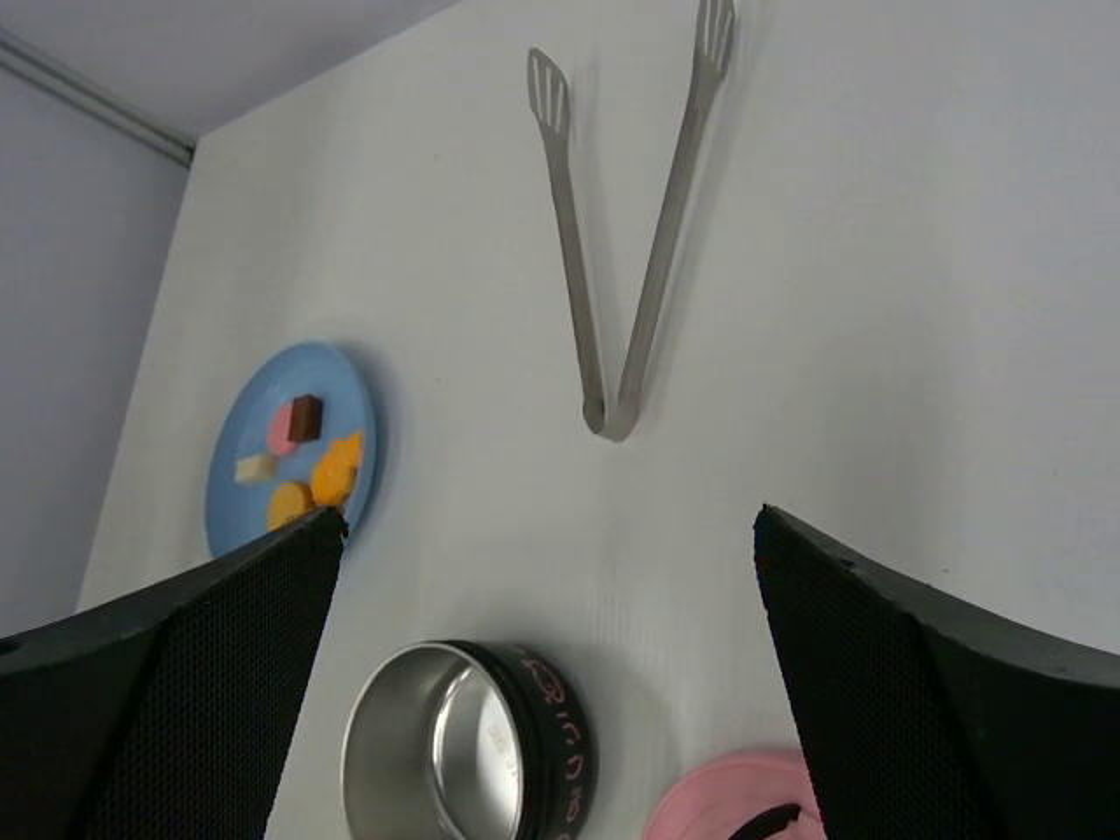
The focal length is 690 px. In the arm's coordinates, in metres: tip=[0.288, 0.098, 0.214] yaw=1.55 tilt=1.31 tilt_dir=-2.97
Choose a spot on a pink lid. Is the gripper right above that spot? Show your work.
Pink lid: pixel (741, 786)
Where the gripper would land: (809, 609)
Offset right in the picture: about -0.034 m
Offset up in the picture: about -0.071 m
Picture right, in the arm's axes = (cos(yaw), sin(yaw)) = (cos(1.55), sin(1.55)) = (0.021, 1.000)
Picture up, in the arm's axes = (-sin(yaw), cos(yaw)) = (-1.000, 0.021)
Move = offset right * picture right + offset up * picture up = -0.034 * (0.021, 1.000) + (-0.071) * (-1.000, 0.021) = (0.070, -0.035) m
Goal = tip + move = (0.288, 0.098) + (0.070, -0.035) = (0.358, 0.063) m
Distance to move = sqrt(0.070^2 + (-0.035)^2) = 0.078 m
Lined up (within 0.02 m)? 0.078 >= 0.02, so no
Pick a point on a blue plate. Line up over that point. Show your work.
Blue plate: pixel (317, 368)
Where the gripper would land: (809, 609)
Offset right in the picture: about -0.354 m
Offset up in the picture: about 0.210 m
Picture right, in the arm's axes = (cos(yaw), sin(yaw)) = (cos(1.55), sin(1.55)) = (0.021, 1.000)
Picture up, in the arm's axes = (-sin(yaw), cos(yaw)) = (-1.000, 0.021)
Move = offset right * picture right + offset up * picture up = -0.354 * (0.021, 1.000) + 0.210 * (-1.000, 0.021) = (-0.217, -0.350) m
Goal = tip + move = (0.288, 0.098) + (-0.217, -0.350) = (0.071, -0.252) m
Distance to move = sqrt((-0.217)^2 + (-0.350)^2) = 0.412 m
Lined up before moving (within 0.02 m)? 0.412 >= 0.02, so no
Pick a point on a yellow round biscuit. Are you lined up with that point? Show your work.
Yellow round biscuit: pixel (282, 503)
Where the gripper would land: (809, 609)
Offset right in the picture: about -0.375 m
Offset up in the picture: about 0.102 m
Picture right, in the arm's axes = (cos(yaw), sin(yaw)) = (cos(1.55), sin(1.55)) = (0.021, 1.000)
Picture up, in the arm's axes = (-sin(yaw), cos(yaw)) = (-1.000, 0.021)
Move = offset right * picture right + offset up * picture up = -0.375 * (0.021, 1.000) + 0.102 * (-1.000, 0.021) = (-0.110, -0.373) m
Goal = tip + move = (0.288, 0.098) + (-0.110, -0.373) = (0.178, -0.275) m
Distance to move = sqrt((-0.110)^2 + (-0.373)^2) = 0.389 m
Lined up (within 0.02 m)? 0.389 >= 0.02, so no
